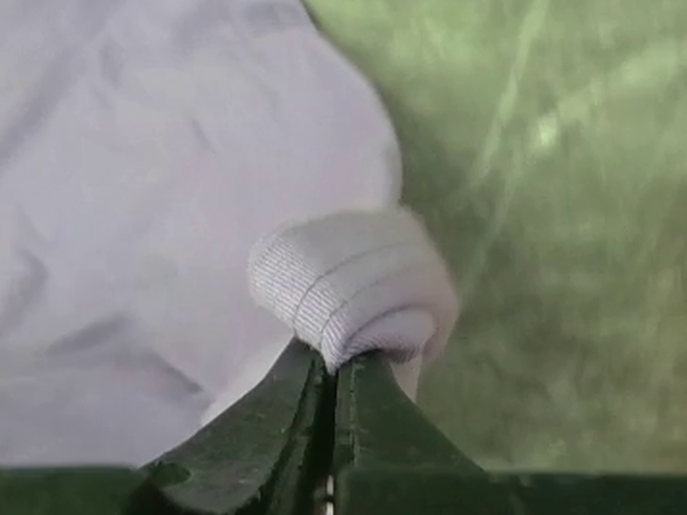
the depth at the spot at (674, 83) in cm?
39.9 cm
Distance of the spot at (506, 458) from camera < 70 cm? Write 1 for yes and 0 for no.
1
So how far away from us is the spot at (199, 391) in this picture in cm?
43.9 cm
